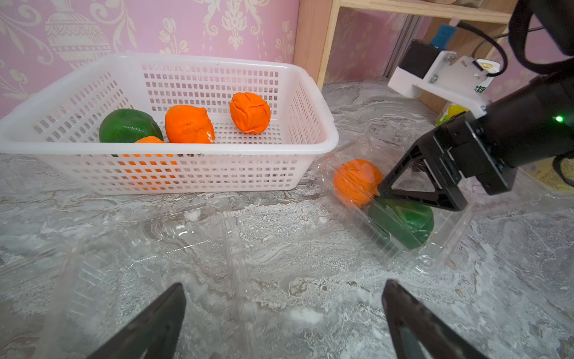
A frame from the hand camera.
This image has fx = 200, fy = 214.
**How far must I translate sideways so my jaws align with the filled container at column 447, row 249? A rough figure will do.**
right by 221 mm

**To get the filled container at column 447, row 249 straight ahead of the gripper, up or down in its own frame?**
down

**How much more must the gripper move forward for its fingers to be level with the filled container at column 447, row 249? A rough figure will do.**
about 139 mm

